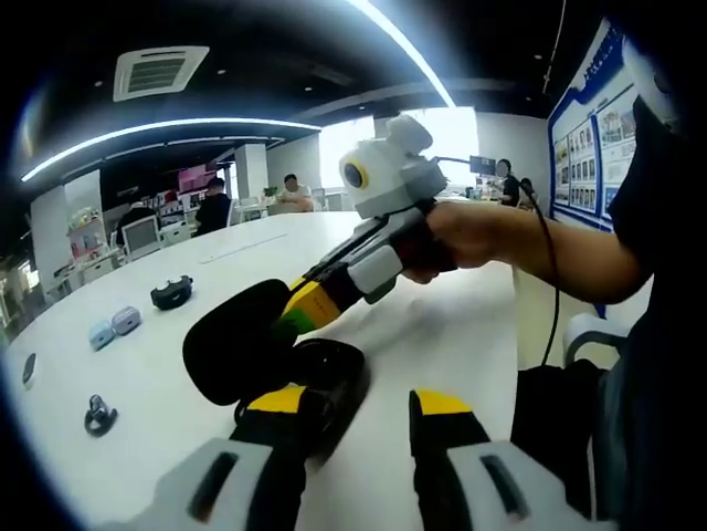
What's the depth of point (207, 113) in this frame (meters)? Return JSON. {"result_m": 2.59}
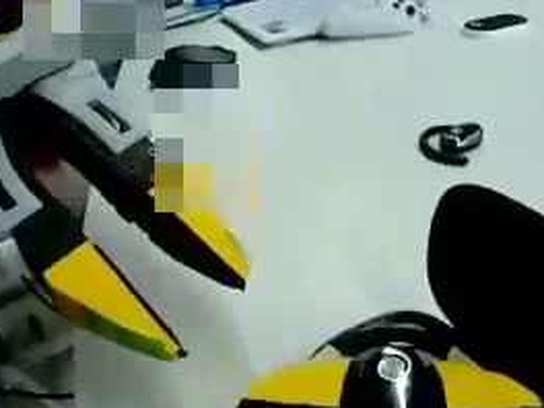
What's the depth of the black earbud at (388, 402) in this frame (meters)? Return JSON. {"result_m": 0.11}
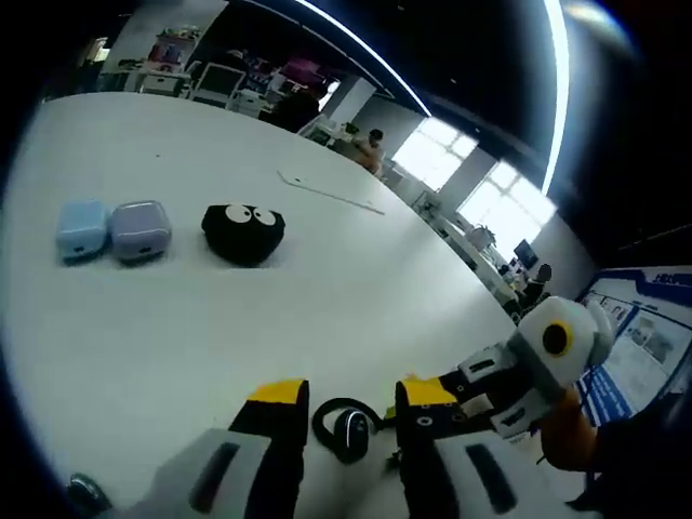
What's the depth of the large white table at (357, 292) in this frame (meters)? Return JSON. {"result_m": 0.24}
